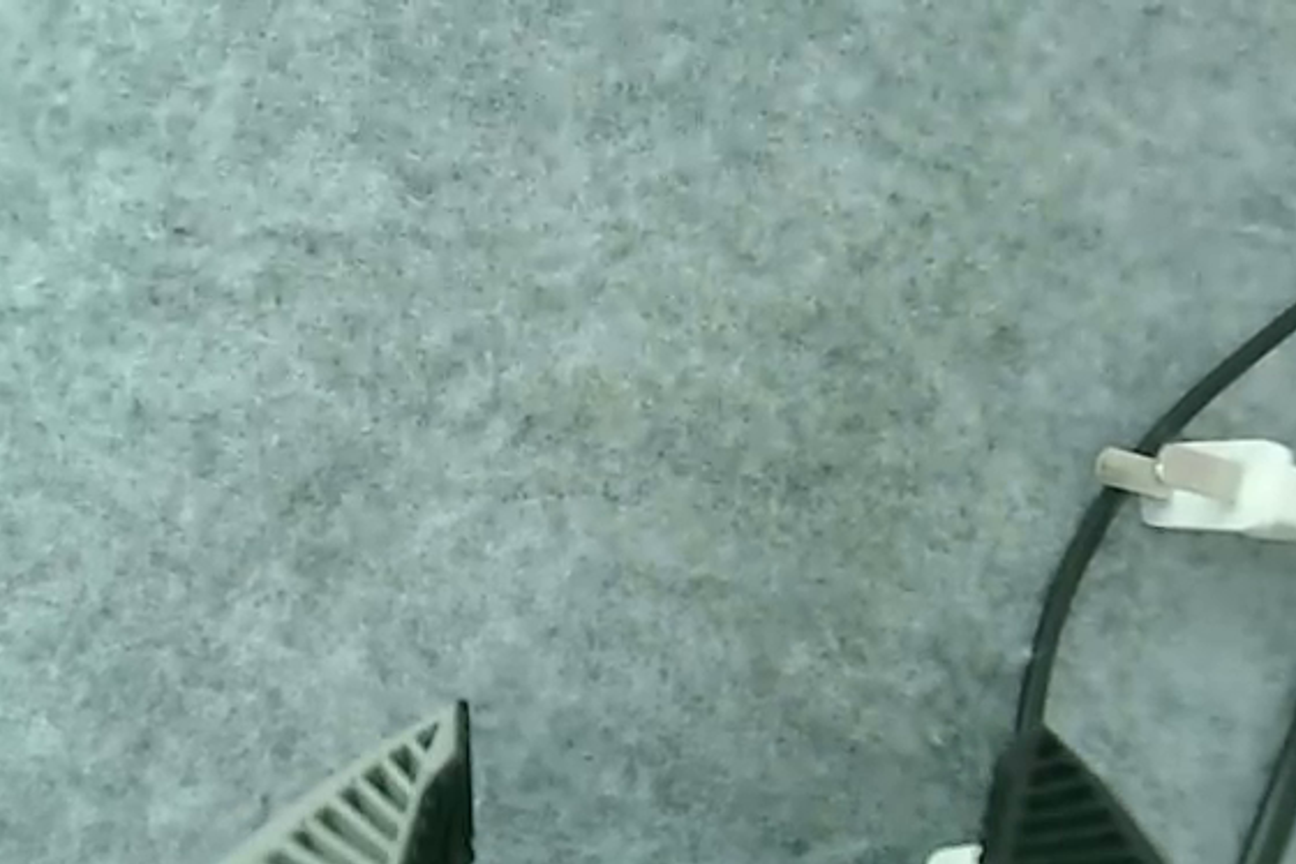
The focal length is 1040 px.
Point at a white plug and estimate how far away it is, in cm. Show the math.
Pixel: (1241, 486)
Endpoints: (1208, 442), (1208, 530)
Size in the image = 530 - 442 = 88 px
Physical size ≈ 1.4 cm
Distance from the camera = focal length * physical size / size in the image = 1040 * 1.4 / 88 = 16.5 cm
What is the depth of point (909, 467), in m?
0.180
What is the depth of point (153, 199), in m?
0.170
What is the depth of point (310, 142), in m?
0.177
